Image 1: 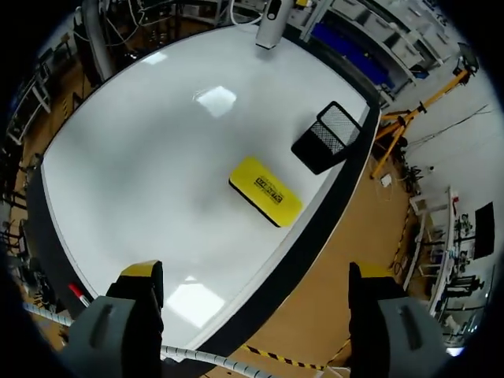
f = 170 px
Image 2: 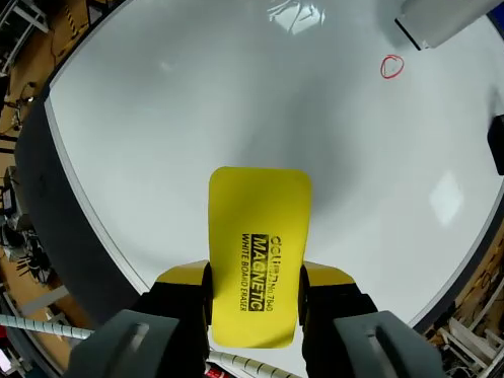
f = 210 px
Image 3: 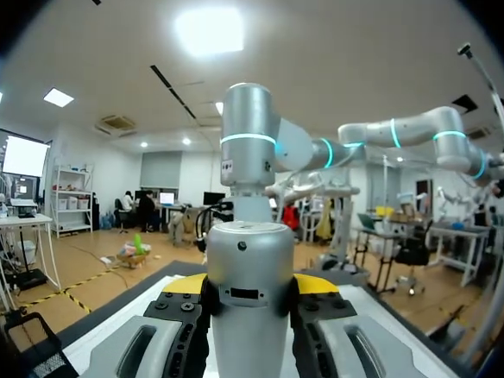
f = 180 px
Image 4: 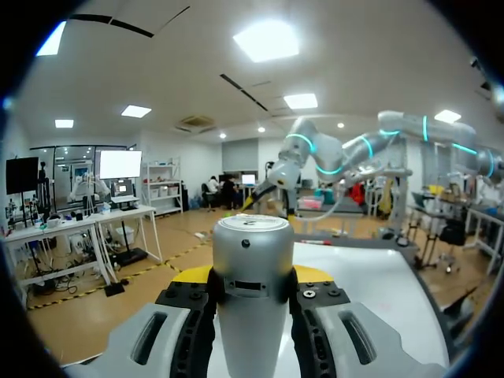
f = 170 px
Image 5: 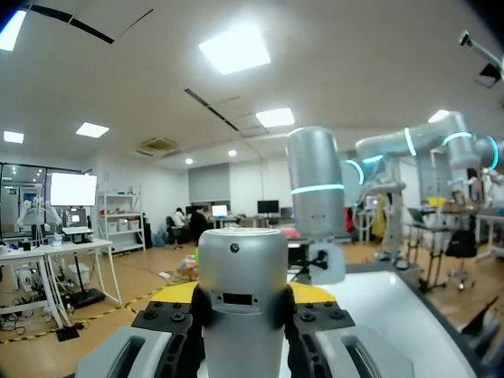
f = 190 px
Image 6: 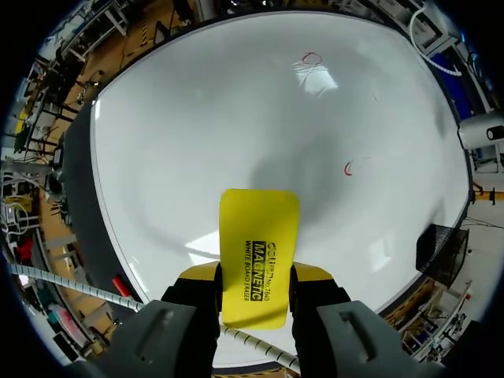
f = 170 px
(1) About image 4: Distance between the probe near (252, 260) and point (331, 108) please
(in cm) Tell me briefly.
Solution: ~397.2 centimeters
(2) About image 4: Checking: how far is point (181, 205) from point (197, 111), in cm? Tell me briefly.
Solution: About 285.8 centimeters apart.
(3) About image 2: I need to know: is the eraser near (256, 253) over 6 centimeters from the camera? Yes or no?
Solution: Yes.
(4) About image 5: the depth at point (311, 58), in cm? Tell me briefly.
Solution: 177.2 centimeters.
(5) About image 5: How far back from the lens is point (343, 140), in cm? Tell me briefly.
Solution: Maybe 423.9 centimeters.
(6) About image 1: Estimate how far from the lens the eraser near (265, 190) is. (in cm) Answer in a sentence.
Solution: It's 23.1 centimeters away.
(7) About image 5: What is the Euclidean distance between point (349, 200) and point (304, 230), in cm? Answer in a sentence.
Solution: It's about 16.1 centimeters.
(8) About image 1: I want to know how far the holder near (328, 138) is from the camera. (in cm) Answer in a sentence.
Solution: It's about 20.8 centimeters away.
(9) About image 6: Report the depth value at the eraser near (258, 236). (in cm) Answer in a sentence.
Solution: It's roughly 9.7 centimeters from the lens.
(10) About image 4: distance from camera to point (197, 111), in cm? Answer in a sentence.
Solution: Point (197, 111) sits about 329.1 centimeters away.
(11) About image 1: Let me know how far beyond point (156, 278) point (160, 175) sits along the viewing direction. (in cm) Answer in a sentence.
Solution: I'd say 14.4 centimeters.
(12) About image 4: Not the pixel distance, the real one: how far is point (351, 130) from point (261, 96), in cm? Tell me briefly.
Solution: Close to 301.4 centimeters.
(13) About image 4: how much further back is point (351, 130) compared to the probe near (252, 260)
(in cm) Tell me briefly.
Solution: Around 402.4 centimeters, I think.
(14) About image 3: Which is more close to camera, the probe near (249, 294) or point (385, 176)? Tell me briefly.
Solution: Closer: the probe near (249, 294)
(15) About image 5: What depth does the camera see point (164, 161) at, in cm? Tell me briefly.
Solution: Maybe 508.5 centimeters.
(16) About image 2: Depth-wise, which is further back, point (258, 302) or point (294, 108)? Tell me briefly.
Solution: Looks like point (294, 108).
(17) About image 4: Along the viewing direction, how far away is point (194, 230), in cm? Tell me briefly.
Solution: About 321.8 centimeters.
